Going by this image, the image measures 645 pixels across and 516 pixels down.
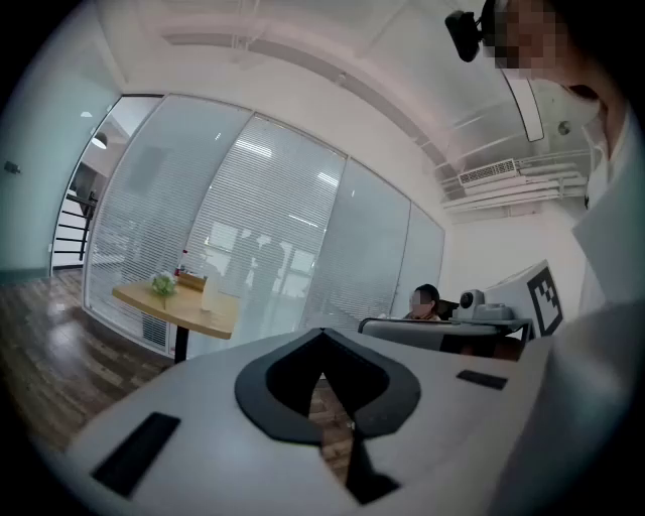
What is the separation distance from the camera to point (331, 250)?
1361mm

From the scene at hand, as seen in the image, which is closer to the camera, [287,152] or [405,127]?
[287,152]

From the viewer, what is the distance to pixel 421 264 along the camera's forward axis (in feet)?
6.245

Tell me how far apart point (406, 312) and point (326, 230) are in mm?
1517

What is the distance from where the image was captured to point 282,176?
3.959ft

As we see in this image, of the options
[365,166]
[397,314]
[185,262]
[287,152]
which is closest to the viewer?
[185,262]

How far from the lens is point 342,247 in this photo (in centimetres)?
140.5

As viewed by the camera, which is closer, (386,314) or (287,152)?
(287,152)

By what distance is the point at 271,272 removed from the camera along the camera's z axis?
46.19 inches

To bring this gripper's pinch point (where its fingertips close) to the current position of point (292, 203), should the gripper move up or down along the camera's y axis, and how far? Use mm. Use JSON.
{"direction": "up", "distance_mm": 512}

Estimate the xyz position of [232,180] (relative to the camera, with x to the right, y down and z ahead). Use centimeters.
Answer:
(-72.0, -61.2, 104.7)

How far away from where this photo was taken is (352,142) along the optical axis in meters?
1.474

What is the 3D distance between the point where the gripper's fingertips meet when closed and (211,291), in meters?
0.762

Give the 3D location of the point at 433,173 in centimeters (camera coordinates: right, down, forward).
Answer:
(198.3, -147.8, 214.8)

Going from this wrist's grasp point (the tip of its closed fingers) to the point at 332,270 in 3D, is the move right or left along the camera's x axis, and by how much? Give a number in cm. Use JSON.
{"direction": "right", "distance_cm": 8.3}

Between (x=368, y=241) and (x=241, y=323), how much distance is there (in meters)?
1.387

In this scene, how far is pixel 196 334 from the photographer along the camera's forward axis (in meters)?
0.923

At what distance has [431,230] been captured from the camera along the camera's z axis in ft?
6.664

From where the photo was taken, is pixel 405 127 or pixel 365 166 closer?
pixel 365 166

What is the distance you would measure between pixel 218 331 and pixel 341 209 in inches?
51.81

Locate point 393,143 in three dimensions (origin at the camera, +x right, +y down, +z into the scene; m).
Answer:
(1.016, -1.614, 1.754)

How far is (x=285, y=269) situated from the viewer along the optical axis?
1.216 m

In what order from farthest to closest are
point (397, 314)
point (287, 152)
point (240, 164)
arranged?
point (397, 314) → point (287, 152) → point (240, 164)

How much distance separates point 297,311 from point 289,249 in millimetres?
537

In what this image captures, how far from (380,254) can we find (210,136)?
6.574ft

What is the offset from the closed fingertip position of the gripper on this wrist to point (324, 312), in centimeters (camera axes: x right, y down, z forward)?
(1.0, 45.6, 122.2)

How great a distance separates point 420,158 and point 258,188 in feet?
8.407
